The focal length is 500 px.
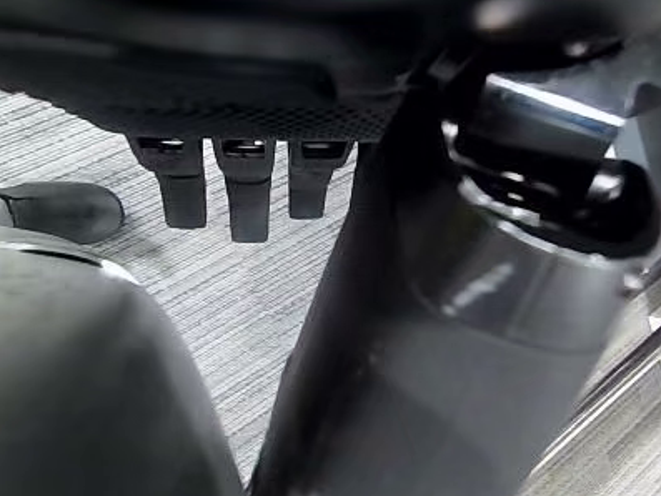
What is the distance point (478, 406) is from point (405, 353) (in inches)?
0.48

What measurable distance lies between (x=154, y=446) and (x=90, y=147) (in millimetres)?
526

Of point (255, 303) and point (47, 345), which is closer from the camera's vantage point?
point (47, 345)

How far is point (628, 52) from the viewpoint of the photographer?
55mm

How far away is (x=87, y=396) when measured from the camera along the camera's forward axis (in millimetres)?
101

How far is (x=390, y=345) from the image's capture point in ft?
0.22

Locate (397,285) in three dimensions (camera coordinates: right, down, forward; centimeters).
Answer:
(0.8, 0.5, 6.4)

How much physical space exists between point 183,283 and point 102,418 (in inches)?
20.78

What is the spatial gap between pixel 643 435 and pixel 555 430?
113.6 cm

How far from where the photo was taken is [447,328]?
0.205 feet

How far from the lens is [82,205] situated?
1.727 ft

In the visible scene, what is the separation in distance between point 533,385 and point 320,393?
1.16 inches

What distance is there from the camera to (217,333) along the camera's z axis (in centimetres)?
63.4

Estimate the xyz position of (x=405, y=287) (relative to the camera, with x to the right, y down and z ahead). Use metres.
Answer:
(0.009, 0.005, 0.063)

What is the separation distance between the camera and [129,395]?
106mm

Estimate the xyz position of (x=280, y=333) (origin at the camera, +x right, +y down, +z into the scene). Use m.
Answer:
(-0.067, 0.114, 0.673)

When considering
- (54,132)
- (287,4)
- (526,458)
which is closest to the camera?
(287,4)

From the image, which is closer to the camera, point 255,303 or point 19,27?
point 19,27

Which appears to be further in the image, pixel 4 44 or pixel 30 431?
pixel 30 431

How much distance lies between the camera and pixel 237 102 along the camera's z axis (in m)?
0.07

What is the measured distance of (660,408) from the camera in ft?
3.36

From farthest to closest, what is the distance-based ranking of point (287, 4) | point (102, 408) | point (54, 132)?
1. point (54, 132)
2. point (102, 408)
3. point (287, 4)

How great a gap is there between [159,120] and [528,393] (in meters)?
0.07
